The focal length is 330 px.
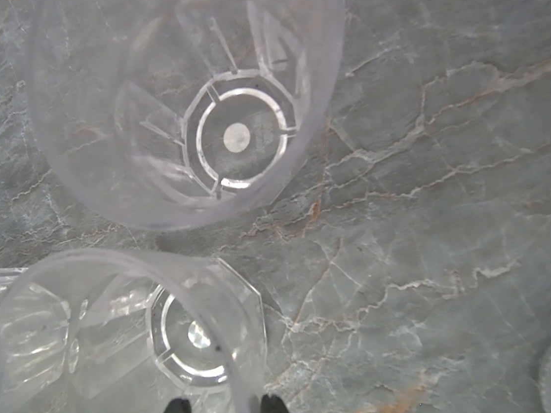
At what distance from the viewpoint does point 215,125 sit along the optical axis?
0.557 feet

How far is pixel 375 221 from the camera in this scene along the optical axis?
0.16 meters

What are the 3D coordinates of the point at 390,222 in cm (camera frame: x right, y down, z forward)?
(5.0, 0.7, 15.8)

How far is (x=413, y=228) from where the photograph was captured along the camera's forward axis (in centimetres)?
15.7

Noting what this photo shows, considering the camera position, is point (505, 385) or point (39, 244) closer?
point (505, 385)

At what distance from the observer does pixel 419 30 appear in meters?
0.16

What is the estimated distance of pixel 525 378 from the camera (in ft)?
0.49

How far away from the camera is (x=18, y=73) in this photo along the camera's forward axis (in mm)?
187

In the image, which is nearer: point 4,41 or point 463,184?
point 463,184

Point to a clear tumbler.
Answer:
[118,365]

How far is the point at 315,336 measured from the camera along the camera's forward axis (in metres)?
0.16

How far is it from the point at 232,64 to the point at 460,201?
0.12m

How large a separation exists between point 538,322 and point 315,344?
8.8 cm

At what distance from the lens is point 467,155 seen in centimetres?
15.6

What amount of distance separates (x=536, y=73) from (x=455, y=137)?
0.118 ft

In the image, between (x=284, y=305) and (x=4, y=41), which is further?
(x=4, y=41)

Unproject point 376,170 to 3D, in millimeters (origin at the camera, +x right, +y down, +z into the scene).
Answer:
(44, -15, 160)

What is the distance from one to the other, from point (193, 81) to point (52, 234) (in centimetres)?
11.8
